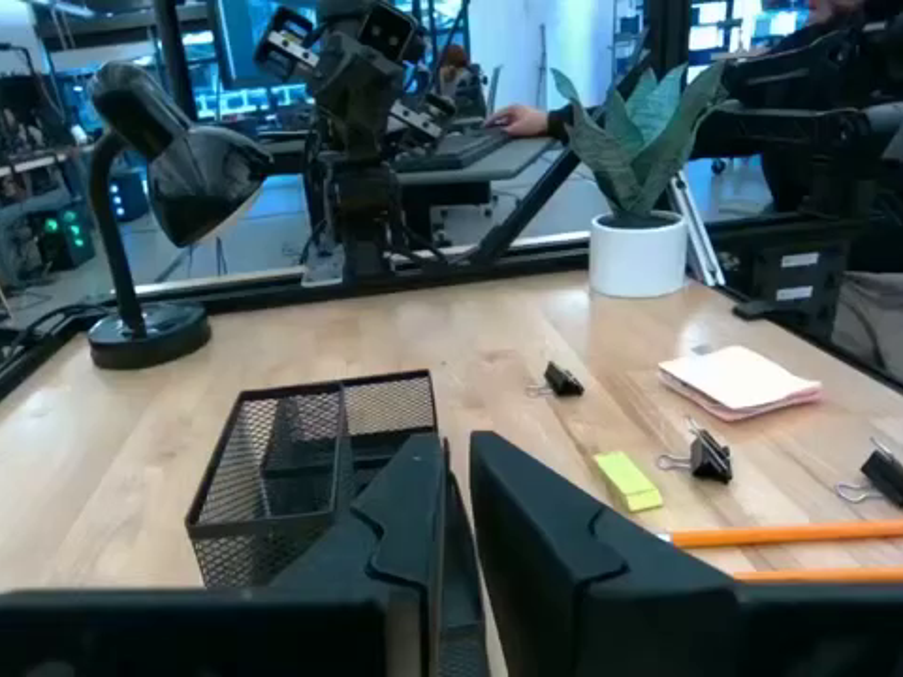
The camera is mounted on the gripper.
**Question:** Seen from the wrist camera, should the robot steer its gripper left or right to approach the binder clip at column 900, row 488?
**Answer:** right

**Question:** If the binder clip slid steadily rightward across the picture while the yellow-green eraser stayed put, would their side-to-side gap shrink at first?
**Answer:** no

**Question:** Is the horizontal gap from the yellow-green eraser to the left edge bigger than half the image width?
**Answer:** yes

